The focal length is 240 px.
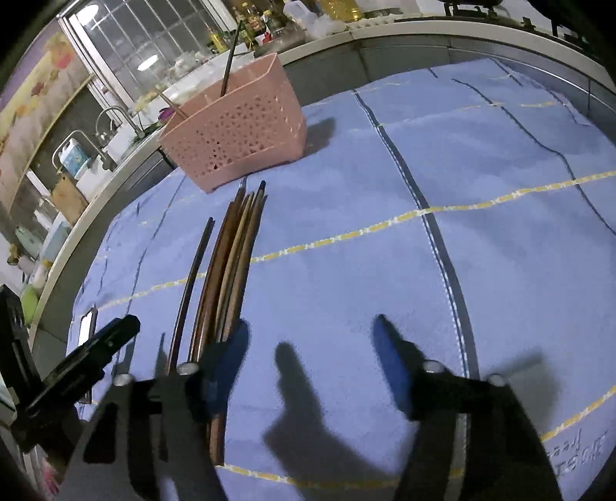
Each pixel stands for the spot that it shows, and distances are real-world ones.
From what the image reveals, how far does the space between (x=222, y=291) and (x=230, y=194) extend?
0.13 metres

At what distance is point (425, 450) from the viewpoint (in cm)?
4.1

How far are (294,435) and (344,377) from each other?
4.5 cm

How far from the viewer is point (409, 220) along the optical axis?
0.14 meters

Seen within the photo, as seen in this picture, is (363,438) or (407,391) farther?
(363,438)

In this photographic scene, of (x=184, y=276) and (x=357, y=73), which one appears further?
(x=357, y=73)

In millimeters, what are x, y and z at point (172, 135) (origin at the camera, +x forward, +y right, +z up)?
(210, -159, 148)

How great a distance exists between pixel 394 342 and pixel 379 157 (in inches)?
6.56

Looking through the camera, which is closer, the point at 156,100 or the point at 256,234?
the point at 256,234

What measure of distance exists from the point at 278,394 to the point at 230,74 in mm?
349

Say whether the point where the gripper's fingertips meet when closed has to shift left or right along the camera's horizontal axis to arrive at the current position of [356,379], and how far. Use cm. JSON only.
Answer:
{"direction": "right", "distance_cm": 2.3}

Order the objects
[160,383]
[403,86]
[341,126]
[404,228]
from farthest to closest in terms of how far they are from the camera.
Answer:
[403,86], [341,126], [404,228], [160,383]

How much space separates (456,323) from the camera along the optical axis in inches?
4.06

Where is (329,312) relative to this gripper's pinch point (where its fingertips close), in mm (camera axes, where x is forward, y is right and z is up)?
(9, 10, 7)

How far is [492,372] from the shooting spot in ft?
0.27

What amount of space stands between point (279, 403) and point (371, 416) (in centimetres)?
5.3

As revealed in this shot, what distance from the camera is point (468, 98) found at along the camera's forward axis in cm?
19.5

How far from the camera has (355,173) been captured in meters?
0.19

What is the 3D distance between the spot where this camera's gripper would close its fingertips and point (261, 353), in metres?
0.04

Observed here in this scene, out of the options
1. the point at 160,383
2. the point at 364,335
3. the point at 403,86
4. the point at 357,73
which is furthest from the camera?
the point at 357,73

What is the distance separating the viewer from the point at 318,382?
0.12 meters

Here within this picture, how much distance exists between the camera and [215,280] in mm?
182

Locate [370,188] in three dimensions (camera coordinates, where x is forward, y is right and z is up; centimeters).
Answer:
(17.4, 4.7, 5.8)

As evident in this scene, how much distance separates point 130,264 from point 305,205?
28.7 cm

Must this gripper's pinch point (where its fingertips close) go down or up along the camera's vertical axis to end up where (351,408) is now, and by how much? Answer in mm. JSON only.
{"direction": "down", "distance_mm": 38}

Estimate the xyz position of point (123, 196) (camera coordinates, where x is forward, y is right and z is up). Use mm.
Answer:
(557, -592, 213)

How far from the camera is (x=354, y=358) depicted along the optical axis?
0.12 m
